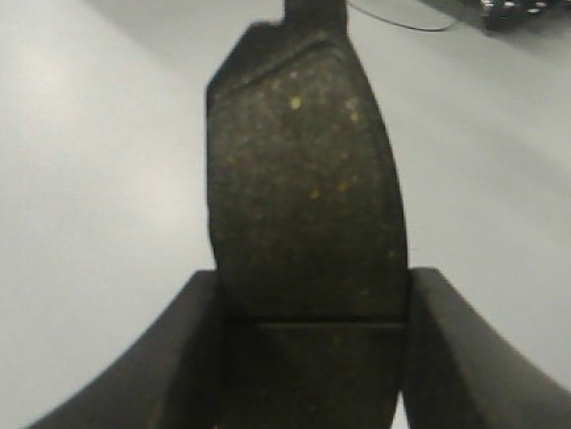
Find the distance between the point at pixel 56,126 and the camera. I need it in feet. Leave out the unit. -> 6.0
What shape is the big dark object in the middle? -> It is long and flat with gently curved sides, narrowing to a slim neck at the top.
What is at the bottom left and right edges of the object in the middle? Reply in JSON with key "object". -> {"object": "dark gripper fingers"}
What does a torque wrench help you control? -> It helps you control how tightly a bolt or nut is turned.
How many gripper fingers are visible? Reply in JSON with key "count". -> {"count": 2}
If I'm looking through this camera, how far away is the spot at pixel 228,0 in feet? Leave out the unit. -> 8.0
